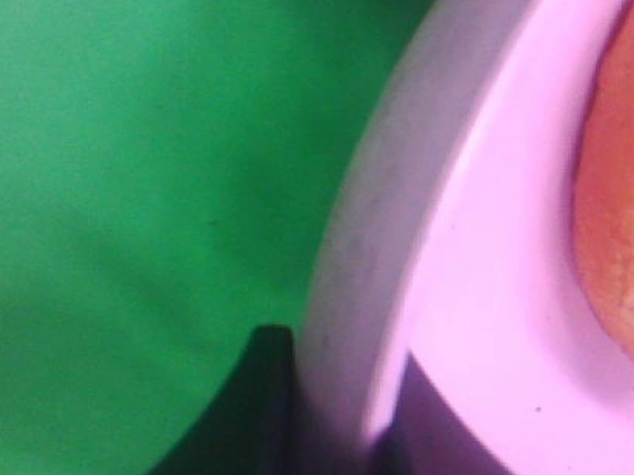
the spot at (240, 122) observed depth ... 20.9 cm
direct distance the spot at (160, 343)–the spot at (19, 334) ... 4.2 cm
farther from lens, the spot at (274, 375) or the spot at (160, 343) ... The spot at (160, 343)
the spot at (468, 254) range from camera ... 13.2 cm
